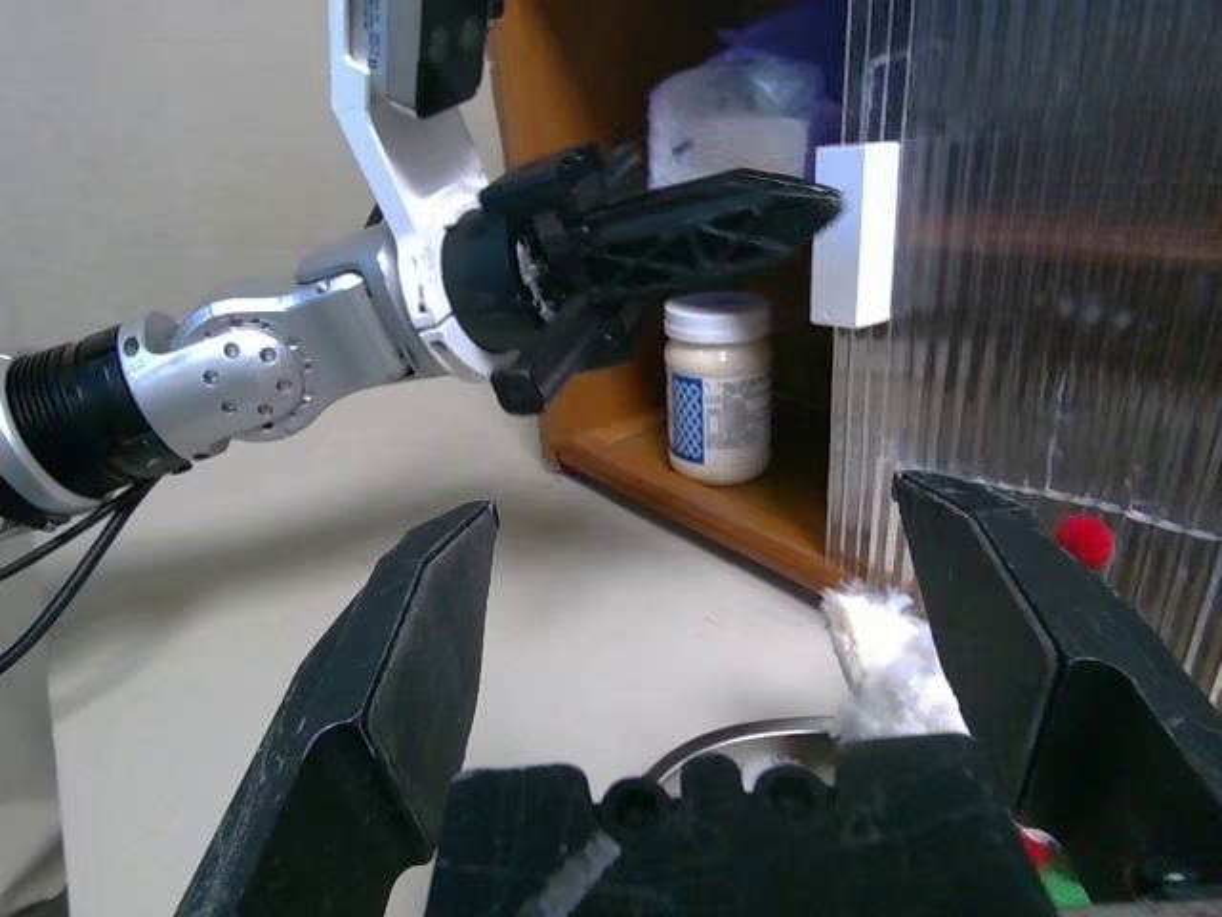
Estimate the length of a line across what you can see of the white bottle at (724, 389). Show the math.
Actual size ≈ 5.0 cm
Endpoints: (667, 389), (770, 389)
Size in the image = 770 - 667 = 103 px
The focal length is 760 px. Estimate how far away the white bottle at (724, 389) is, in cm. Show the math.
Distance from the camera = focal length · actual size / size in the image = 760 · 5.0 / 103 = 36.9 cm
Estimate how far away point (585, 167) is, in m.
0.22
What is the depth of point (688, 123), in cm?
34.1
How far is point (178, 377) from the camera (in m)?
0.26
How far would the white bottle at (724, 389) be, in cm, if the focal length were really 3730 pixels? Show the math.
Distance from the camera = focal length · actual size / size in the image = 3730 · 5.0 / 103 = 181.1 cm
